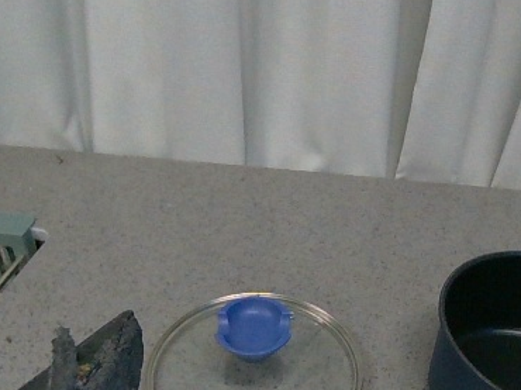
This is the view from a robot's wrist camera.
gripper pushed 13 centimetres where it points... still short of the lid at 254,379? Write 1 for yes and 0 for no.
1
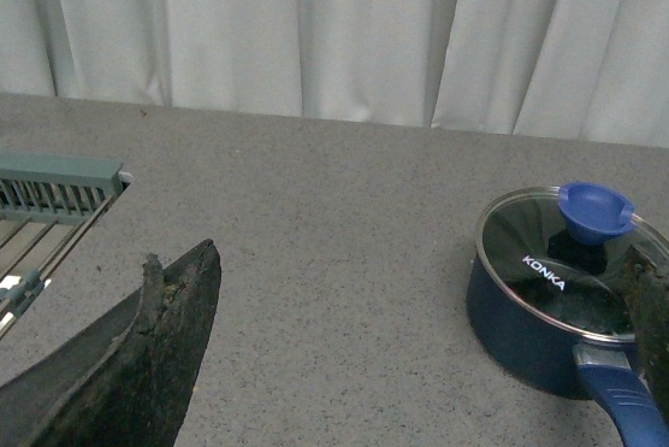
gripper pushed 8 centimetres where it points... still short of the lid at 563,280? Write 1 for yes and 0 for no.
1
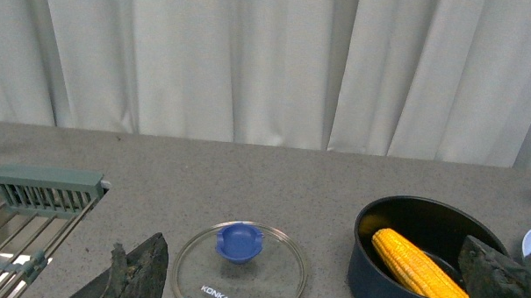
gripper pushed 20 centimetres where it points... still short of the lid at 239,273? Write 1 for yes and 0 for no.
1
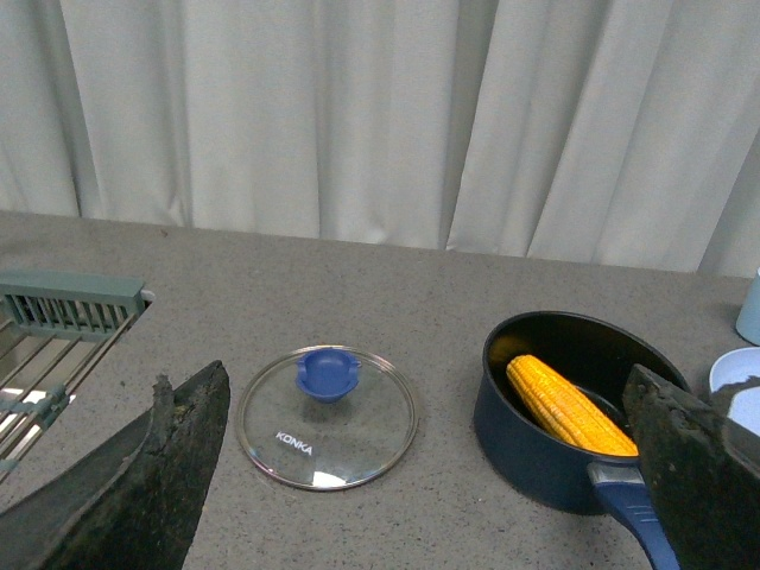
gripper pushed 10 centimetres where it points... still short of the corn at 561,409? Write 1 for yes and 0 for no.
1
